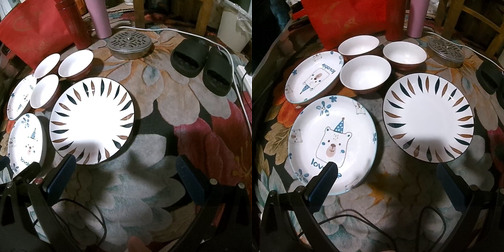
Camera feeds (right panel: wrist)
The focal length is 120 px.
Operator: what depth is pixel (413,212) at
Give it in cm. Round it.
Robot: Pixel (413,212) is at a depth of 17 cm.
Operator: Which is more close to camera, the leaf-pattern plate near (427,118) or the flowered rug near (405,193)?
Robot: Looking at the leaf-pattern plate near (427,118) and the flowered rug near (405,193), what sits nearer the lens is the flowered rug.
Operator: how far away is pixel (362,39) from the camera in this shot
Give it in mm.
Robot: The range from the camera to pixel (362,39) is 292 mm.
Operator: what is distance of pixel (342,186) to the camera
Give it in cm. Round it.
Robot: Pixel (342,186) has a depth from the camera of 18 cm.
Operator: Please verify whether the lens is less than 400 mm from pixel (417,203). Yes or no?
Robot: yes
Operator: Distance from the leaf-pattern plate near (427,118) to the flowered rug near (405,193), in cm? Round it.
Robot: A string stretched from the flowered rug near (405,193) to the leaf-pattern plate near (427,118) would measure 16 cm.
